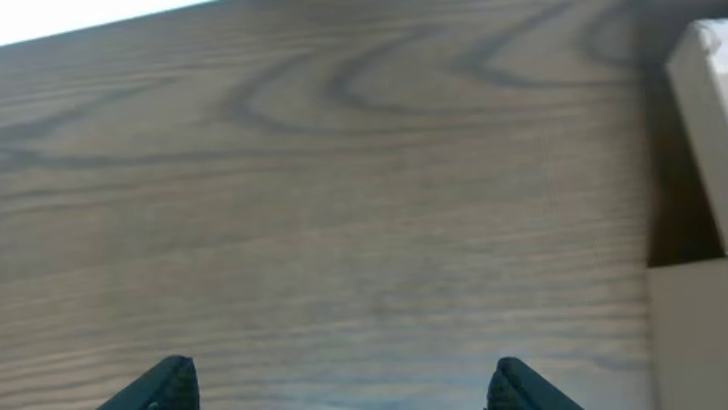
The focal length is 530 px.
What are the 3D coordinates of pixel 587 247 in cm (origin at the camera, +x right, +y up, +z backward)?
(16.6, -3.1, -40.1)

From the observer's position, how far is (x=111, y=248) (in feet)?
1.357

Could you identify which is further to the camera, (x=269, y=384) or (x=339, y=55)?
(x=339, y=55)

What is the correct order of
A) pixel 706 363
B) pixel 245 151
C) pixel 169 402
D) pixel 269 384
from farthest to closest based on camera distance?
pixel 245 151 → pixel 269 384 → pixel 706 363 → pixel 169 402

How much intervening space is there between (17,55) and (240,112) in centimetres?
21.4

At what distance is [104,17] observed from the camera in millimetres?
441

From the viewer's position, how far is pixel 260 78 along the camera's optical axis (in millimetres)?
433

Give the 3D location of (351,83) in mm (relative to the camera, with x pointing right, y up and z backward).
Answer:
(-11, 99, -430)

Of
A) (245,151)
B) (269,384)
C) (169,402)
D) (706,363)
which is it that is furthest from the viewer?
(245,151)

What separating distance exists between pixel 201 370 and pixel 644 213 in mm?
354

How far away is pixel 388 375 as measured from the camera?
39.0cm

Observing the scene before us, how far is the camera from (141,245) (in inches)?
16.28

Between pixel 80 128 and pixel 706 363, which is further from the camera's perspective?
pixel 80 128

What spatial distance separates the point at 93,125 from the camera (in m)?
0.432

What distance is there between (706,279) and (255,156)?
1.049 feet

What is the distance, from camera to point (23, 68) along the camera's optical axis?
17.47 inches

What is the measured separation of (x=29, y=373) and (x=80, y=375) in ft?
0.137

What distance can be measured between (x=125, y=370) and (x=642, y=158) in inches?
16.90

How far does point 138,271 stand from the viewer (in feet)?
1.345

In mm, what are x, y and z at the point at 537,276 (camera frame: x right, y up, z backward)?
(128, -53, -399)

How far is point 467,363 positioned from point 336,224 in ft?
0.465

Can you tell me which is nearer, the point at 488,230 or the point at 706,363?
the point at 706,363

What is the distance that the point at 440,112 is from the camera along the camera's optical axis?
16.65 inches
